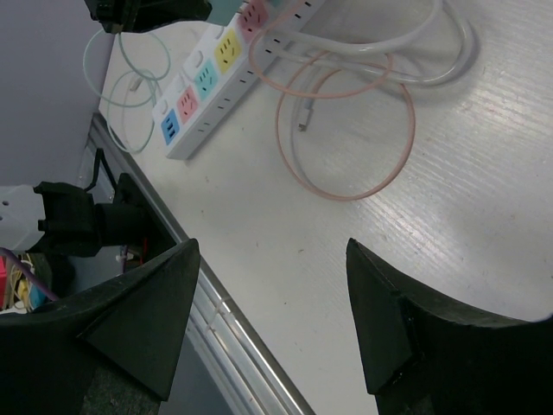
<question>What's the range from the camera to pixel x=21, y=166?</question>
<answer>64cm</answer>
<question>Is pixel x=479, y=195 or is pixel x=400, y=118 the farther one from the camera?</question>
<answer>pixel x=400, y=118</answer>
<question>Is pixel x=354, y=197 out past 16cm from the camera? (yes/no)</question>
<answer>yes</answer>
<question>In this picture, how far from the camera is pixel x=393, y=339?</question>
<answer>8cm</answer>
